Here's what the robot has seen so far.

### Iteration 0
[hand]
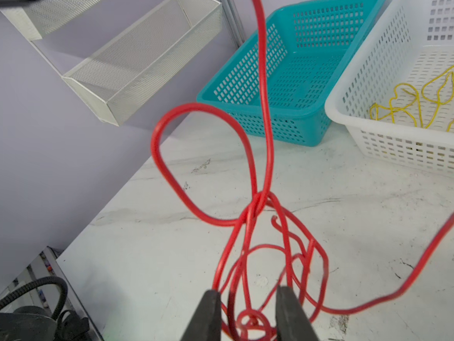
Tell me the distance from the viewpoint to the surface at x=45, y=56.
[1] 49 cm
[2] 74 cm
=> [1]
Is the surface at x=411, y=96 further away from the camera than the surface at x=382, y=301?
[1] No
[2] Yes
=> [2]
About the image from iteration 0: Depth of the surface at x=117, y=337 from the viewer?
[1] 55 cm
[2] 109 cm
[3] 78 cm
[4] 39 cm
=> [4]

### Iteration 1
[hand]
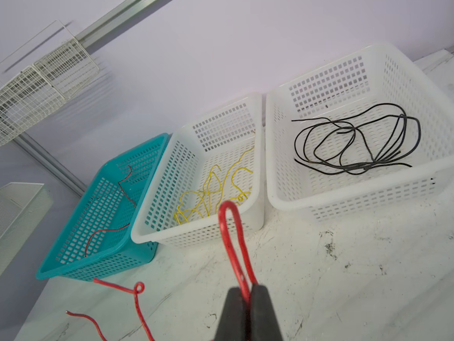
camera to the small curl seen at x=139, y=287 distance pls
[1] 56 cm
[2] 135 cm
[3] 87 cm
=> [1]
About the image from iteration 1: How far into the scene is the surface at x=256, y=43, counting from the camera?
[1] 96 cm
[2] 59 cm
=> [2]
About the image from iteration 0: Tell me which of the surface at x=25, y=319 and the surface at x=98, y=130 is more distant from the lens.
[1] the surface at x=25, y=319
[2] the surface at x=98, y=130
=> [2]
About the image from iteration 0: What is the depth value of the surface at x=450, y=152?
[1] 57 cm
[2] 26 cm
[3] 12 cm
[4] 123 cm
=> [2]
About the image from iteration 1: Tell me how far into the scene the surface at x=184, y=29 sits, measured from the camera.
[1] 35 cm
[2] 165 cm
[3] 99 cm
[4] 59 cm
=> [4]
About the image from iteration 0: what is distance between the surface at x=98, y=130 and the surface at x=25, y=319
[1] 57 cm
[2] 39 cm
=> [2]
